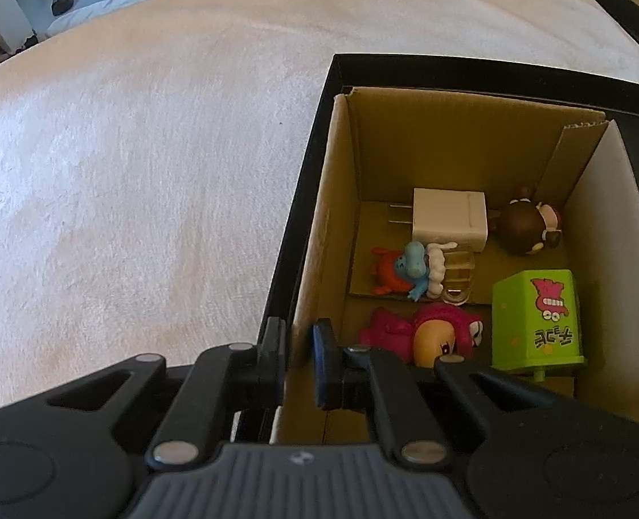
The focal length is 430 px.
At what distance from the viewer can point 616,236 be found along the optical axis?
0.172m

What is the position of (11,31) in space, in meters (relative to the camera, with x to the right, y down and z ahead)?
(-1.280, -0.924, 1.213)

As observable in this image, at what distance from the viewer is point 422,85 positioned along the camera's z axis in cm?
33.3

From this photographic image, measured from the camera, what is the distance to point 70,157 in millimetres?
358

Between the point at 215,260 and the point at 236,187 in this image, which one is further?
the point at 236,187

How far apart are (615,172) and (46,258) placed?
0.403m

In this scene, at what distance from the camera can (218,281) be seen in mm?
275

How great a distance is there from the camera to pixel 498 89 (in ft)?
1.037

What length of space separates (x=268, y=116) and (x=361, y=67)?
9.1 cm

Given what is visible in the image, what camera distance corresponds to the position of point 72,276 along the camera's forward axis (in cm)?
29.1

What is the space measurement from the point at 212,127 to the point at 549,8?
39.4 centimetres

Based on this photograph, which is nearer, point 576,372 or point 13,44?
point 576,372

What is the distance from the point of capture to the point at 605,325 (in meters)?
0.176

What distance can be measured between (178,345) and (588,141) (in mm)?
272

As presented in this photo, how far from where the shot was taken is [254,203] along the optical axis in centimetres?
30.2

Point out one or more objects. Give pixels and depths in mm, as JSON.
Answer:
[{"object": "green block", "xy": [536, 320], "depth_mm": 185}, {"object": "white bed cover", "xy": [107, 165], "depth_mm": 344}, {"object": "white charger", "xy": [449, 216], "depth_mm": 244}, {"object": "cardboard box", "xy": [614, 211], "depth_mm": 174}]

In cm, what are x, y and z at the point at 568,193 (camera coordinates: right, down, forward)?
(15.5, -3.8, 22.8)

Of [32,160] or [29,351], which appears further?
[32,160]
